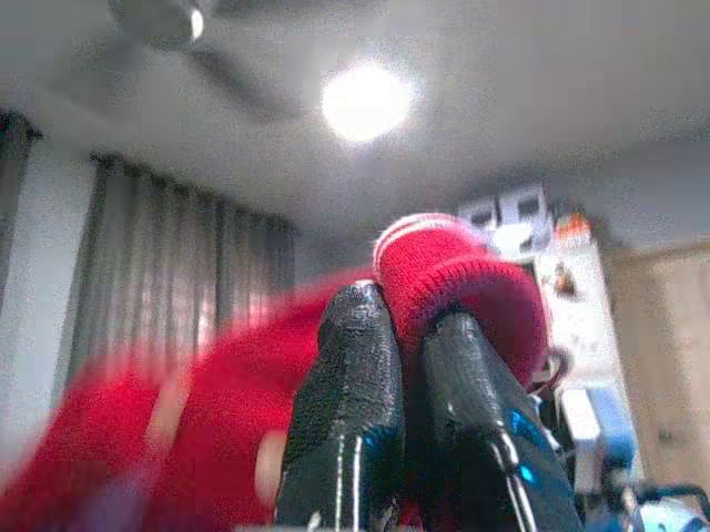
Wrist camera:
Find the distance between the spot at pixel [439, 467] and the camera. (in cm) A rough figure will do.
6 cm
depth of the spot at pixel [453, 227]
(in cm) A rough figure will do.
10 cm
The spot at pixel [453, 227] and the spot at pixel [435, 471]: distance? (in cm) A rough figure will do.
5 cm
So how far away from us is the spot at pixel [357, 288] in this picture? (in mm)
87 mm
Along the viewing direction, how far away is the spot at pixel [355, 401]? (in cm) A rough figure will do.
6 cm
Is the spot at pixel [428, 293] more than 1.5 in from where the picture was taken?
yes
